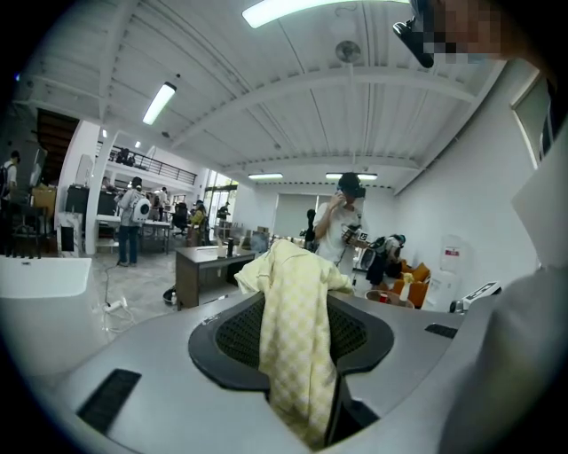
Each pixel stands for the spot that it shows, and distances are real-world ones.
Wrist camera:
Operator: Between the spot at column 272, row 126 and the spot at column 319, row 238, what's the distance?
Robot: 2.13 metres
Operator: Camera-to-spot at column 257, row 141 range?
Robot: 2.48 metres
Operator: Can you see whether the spot at column 283, row 145 or the spot at column 319, row 238 is farther from the camera?
Robot: The spot at column 283, row 145
Operator: Which lies at the greater depth: the spot at column 259, row 141 or the spot at column 315, row 185?
Robot: The spot at column 315, row 185
Operator: Compute the norm of the vector from the spot at column 257, row 141 to the spot at column 315, row 185.
Robot: 2.50 metres
